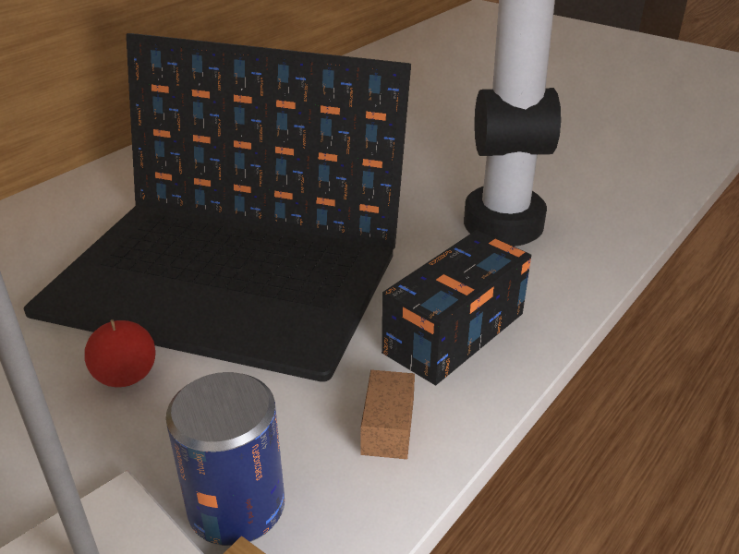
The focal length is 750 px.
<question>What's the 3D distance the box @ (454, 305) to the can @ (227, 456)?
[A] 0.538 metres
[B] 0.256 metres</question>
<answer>B</answer>
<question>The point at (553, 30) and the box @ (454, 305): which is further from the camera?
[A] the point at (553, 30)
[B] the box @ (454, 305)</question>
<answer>A</answer>
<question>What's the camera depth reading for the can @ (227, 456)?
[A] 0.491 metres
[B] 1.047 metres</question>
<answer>A</answer>
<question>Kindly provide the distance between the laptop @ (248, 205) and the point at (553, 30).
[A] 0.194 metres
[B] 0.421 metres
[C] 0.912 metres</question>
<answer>C</answer>
